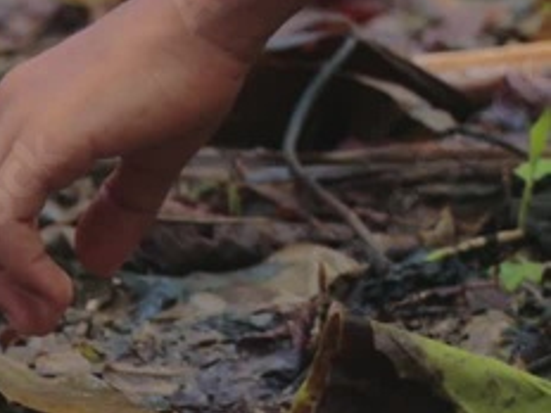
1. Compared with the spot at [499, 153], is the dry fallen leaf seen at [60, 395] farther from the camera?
No
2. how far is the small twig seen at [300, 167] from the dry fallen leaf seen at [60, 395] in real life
31.4 centimeters
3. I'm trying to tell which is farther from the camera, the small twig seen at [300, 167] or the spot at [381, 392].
The small twig seen at [300, 167]
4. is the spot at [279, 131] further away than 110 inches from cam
No
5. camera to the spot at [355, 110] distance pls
137.9 centimeters
